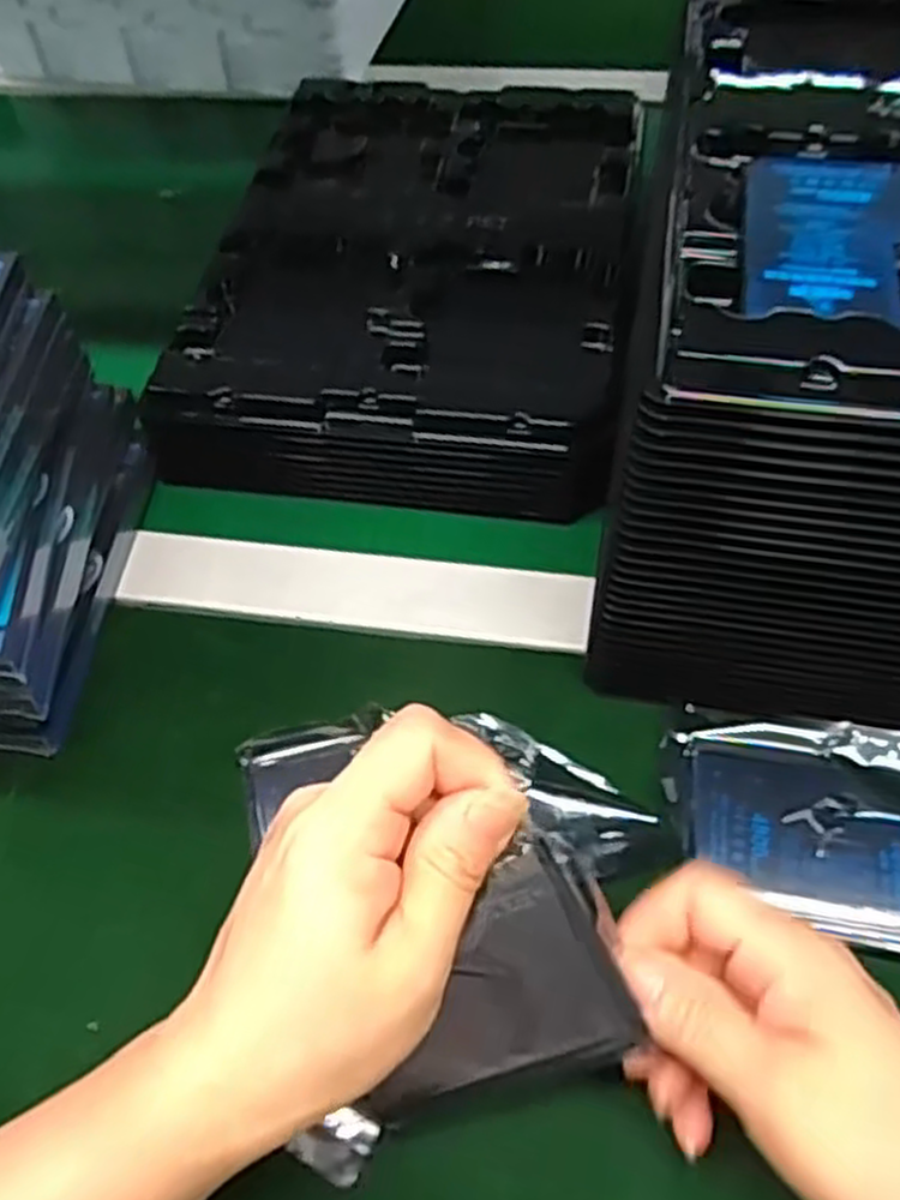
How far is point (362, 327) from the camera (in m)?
0.481
